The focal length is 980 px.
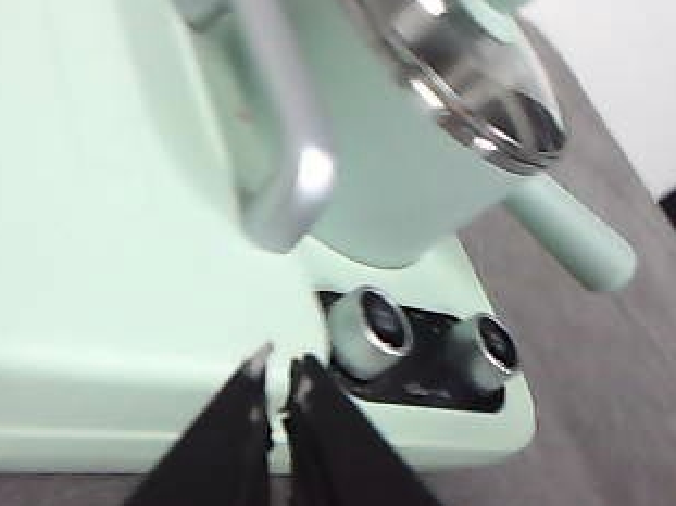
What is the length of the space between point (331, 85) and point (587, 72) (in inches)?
37.72

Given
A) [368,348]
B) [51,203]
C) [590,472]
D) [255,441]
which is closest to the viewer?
[255,441]

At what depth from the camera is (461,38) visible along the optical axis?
0.426 meters

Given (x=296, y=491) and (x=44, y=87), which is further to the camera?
(x=44, y=87)

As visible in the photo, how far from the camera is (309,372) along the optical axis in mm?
114

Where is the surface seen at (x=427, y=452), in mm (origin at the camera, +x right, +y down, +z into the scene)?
(36, 81, 417)

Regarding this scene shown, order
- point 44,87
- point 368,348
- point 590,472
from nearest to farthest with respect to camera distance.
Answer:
1. point 44,87
2. point 368,348
3. point 590,472

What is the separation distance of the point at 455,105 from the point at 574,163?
1.943 feet

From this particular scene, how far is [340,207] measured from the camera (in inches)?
16.72

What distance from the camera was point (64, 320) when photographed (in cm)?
26.1

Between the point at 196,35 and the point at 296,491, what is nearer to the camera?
the point at 296,491

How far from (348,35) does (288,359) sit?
13.9 cm

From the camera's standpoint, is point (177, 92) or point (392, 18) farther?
point (392, 18)

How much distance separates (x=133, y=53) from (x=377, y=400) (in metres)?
0.165

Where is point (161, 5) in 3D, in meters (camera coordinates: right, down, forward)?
(-0.071, -0.100, 0.387)

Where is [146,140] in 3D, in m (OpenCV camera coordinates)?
(-0.065, -0.038, 0.328)

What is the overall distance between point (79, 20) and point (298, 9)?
0.332ft

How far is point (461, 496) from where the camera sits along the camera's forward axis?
51.0 centimetres

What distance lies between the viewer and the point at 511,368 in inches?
18.14

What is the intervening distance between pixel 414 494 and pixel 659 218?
3.322ft

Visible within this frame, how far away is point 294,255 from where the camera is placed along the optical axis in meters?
0.353

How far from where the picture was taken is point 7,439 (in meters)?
0.273

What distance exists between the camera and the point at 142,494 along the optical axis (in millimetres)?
90
